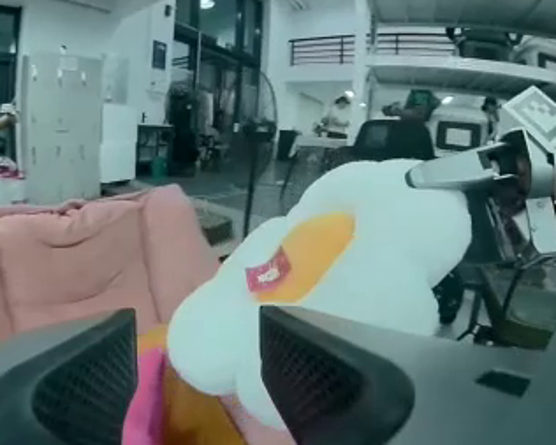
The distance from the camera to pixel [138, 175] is 11.3 feet.
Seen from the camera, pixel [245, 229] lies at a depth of 6.4 feet.
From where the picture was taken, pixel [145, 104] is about 11.2 feet away.
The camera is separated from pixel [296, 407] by 0.3 feet.
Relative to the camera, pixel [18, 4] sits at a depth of 4.8 feet.
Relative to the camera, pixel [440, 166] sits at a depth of 0.7 feet.
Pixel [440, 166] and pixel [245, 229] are 5.8 feet apart.
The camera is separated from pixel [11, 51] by 5.5 feet.
